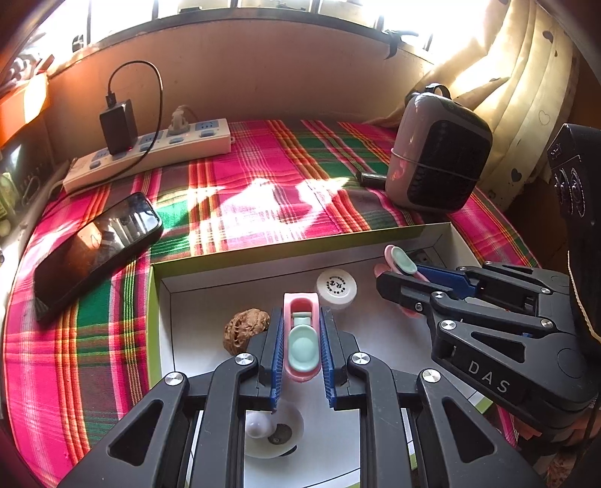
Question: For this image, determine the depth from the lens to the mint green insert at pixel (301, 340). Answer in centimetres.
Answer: 10

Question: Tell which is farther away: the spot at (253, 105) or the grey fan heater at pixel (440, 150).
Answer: spot at (253, 105)

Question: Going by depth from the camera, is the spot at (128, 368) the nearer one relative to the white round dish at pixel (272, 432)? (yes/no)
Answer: No

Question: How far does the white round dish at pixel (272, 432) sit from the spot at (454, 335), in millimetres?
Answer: 91

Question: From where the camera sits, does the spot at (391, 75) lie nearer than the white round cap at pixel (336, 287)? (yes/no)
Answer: No

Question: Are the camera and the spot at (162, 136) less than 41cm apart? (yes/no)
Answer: Yes

